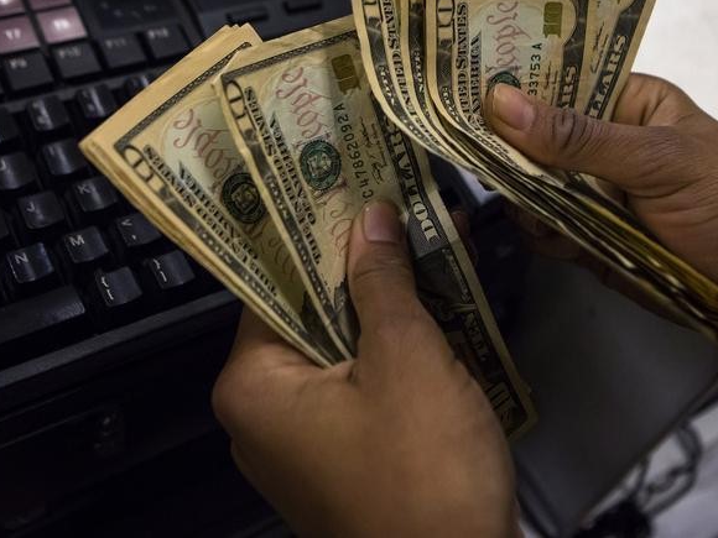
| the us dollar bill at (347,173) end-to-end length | 15.2 cm |
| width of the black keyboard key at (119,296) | 1.7 cm |
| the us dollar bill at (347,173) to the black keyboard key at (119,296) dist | 8.3 cm |
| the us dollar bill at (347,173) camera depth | 36.9 cm |
